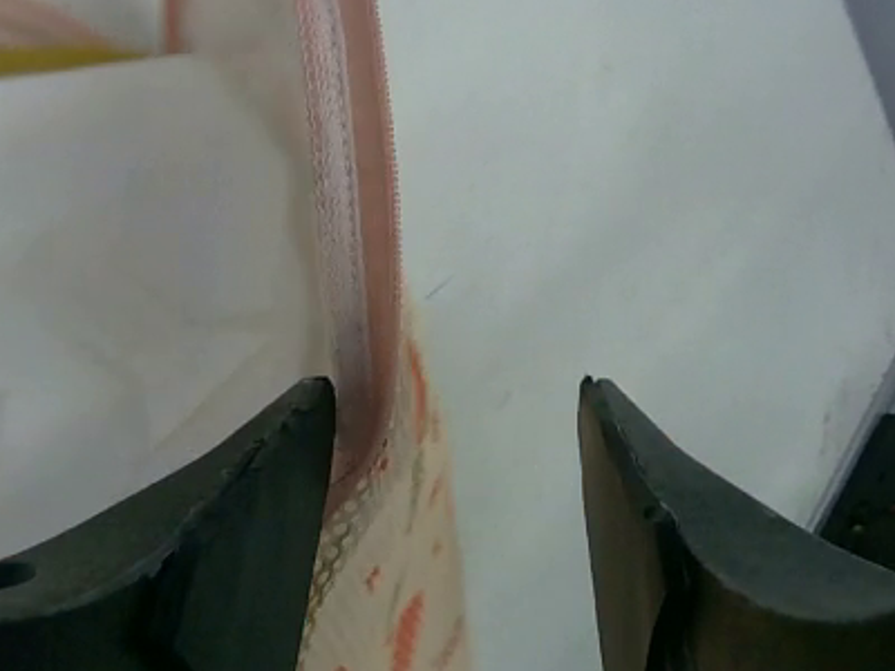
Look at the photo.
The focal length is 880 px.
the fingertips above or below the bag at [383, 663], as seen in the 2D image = above
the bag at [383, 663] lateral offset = left: 34 millimetres
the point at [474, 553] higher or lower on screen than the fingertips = lower
